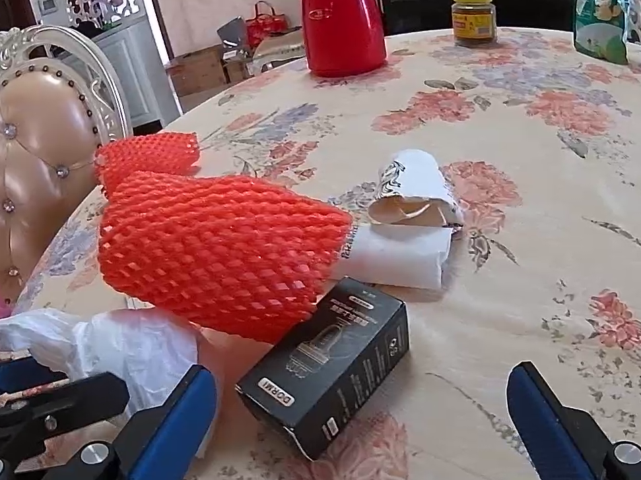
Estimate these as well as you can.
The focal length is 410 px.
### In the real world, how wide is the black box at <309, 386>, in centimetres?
Approx. 5.0 centimeters

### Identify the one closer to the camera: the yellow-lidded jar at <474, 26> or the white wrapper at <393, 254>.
The white wrapper

